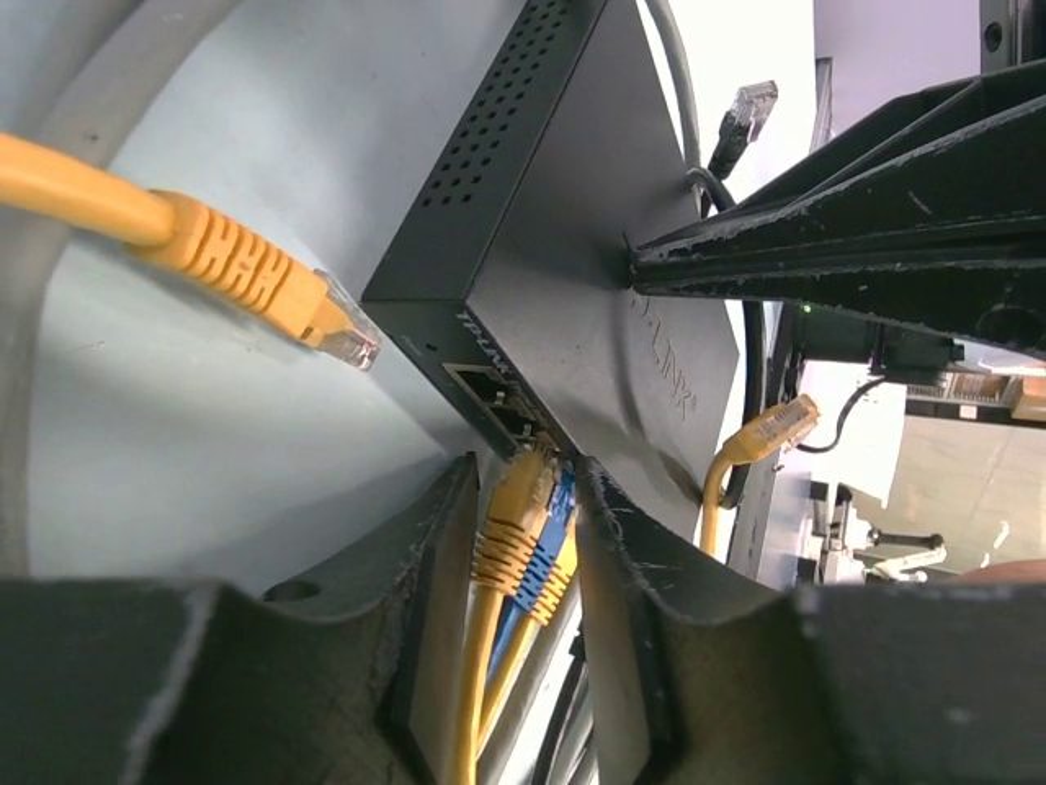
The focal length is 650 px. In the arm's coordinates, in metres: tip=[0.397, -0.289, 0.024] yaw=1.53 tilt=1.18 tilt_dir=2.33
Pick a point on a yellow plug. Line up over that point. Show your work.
Yellow plug: pixel (515, 512)
Spot straight below the gripper: (498, 453)
Offset right in the image ≈ -0.004 m
Offset up in the image ≈ -0.012 m
Image right, in the arm's axes = (cos(yaw), sin(yaw)) = (cos(1.53), sin(1.53)) = (0.041, 0.999)
Image up, in the arm's axes = (-sin(yaw), cos(yaw)) = (-0.999, 0.041)
Move = offset right · image right + offset up · image up = -0.004 · (0.041, 0.999) + (-0.012) · (-0.999, 0.041) = (0.012, -0.004) m
Target = tip + move = (0.397, -0.289) + (0.012, -0.004) = (0.409, -0.293) m
Length of the move = √(0.012² + (-0.004)²) = 0.013 m
Already lined up (within 0.02 m)? 0.013 < 0.02, so yes
